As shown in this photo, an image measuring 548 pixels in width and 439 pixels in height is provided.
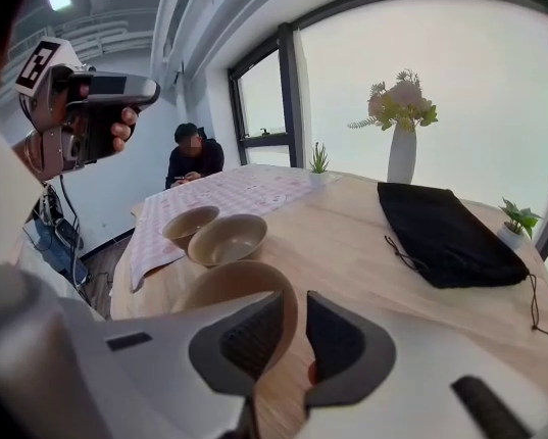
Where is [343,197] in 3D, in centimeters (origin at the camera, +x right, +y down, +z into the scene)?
(18.8, -6.0, 38.8)

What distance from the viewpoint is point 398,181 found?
333 millimetres

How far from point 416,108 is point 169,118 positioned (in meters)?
2.91

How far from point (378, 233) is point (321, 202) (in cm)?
16.8

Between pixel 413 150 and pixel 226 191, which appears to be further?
pixel 226 191

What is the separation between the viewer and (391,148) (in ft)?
1.07

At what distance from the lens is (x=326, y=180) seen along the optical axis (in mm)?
472

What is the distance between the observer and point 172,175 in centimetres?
124.9

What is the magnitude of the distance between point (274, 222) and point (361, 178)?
0.41m

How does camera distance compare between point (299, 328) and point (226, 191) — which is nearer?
point (299, 328)

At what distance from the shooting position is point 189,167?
127.9 centimetres

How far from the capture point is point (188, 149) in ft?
3.82

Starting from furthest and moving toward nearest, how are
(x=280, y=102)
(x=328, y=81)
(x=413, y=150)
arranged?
(x=280, y=102)
(x=328, y=81)
(x=413, y=150)

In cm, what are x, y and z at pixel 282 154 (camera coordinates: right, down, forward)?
(6.6, -60.1, 135.9)

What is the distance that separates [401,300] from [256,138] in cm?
172.5

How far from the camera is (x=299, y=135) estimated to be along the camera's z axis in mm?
1077

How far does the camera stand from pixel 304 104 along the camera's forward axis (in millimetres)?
967

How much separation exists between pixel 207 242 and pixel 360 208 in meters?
0.32

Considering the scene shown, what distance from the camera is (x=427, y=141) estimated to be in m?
0.49

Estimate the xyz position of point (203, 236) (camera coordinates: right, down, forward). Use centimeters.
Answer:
(-11.6, 2.8, 24.6)

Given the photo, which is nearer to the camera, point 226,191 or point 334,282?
point 334,282

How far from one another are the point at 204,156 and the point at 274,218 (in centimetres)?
127.6

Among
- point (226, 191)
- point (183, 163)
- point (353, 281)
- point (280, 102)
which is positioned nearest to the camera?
point (353, 281)
